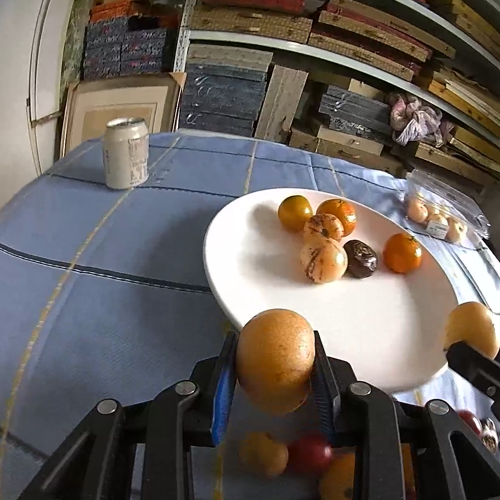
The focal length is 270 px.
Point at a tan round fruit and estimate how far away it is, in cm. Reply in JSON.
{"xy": [276, 348], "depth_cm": 9.2}
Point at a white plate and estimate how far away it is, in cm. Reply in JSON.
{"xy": [383, 323], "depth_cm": 22.5}
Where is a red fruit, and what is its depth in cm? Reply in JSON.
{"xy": [311, 453], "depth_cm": 12.0}
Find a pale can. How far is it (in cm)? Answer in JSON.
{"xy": [125, 140], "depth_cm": 25.4}
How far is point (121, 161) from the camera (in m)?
0.270
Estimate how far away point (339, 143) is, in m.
1.157
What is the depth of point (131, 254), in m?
0.226
